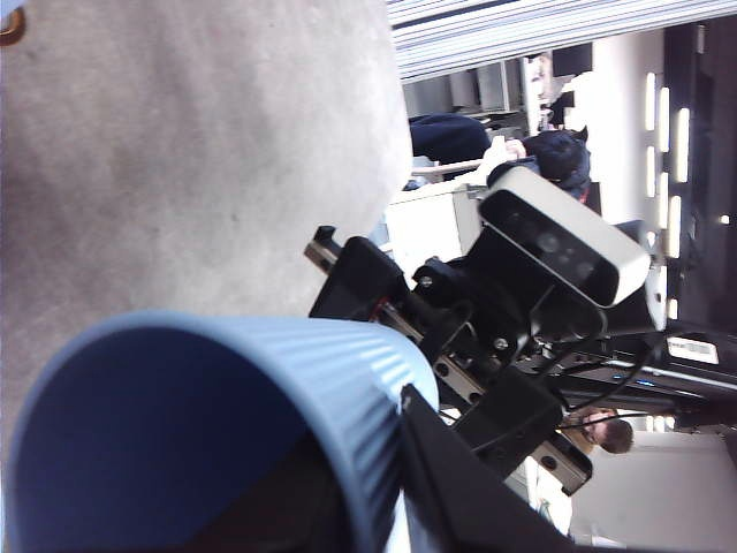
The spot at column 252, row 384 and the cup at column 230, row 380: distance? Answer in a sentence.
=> The distance is about 0.9 cm.
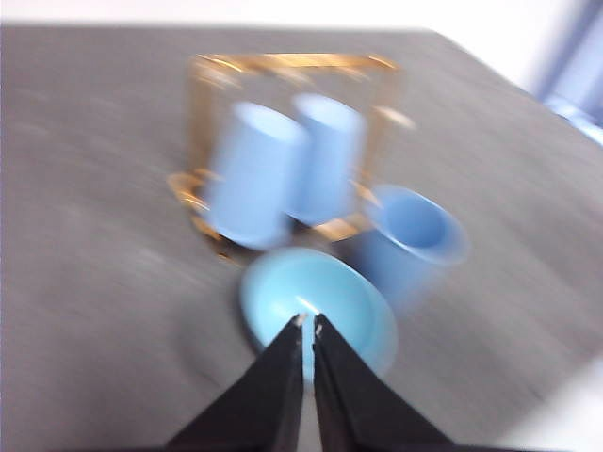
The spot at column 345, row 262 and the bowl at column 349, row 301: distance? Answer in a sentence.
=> The distance is about 8.5 cm.
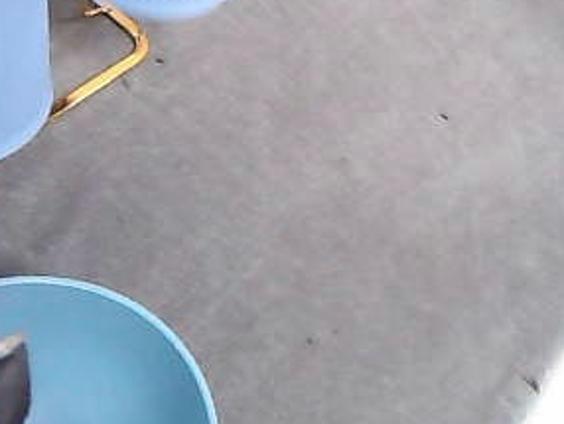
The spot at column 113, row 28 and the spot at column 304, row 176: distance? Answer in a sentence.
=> The distance is about 12.4 cm.
